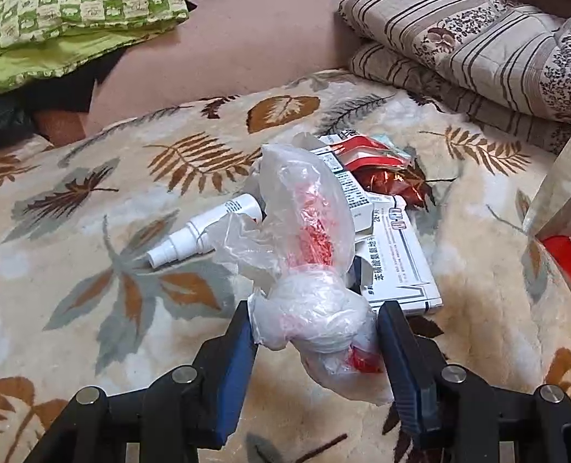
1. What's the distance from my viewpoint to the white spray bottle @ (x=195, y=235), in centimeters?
25.1 cm
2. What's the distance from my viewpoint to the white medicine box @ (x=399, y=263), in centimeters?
22.8 cm
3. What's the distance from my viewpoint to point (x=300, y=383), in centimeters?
17.5 cm
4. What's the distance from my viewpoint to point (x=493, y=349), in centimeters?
17.7 cm
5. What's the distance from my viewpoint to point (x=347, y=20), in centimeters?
63.0 cm
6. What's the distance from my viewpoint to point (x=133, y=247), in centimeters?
26.7 cm
